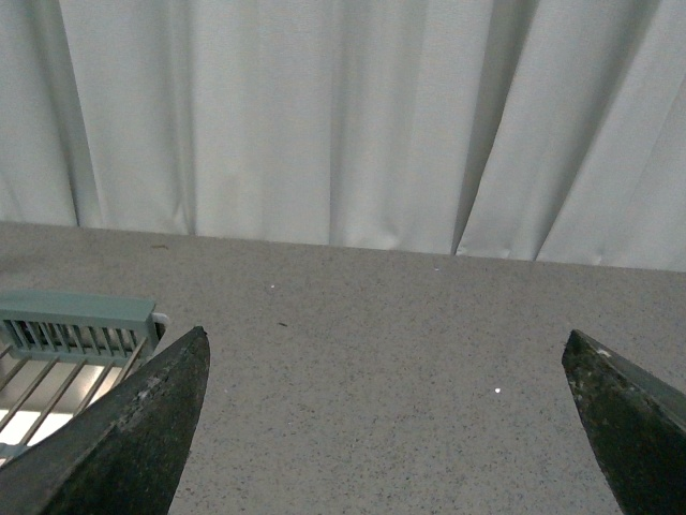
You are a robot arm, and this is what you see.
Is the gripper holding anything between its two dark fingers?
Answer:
No, there is nothing between the gripper's fingers.
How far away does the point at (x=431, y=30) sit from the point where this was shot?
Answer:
Somewhere near 0.478 metres.
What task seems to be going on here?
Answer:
It isn't clear what the task is, as the photo only shows an open gripper over a mostly bare grey surface with a slatted rack to the left.
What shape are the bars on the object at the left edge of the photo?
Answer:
The bars are long, thin and straight.
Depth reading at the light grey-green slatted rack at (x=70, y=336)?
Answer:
0.481 metres.
